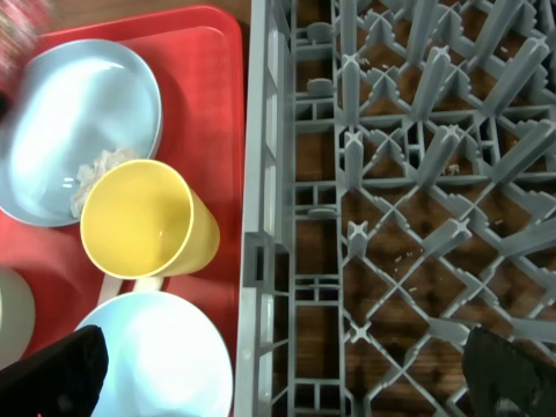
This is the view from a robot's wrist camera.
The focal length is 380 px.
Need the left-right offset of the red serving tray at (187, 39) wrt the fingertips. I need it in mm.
97 mm left
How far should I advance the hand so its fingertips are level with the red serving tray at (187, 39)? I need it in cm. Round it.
32 cm
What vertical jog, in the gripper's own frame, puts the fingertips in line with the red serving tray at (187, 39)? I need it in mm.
68 mm up
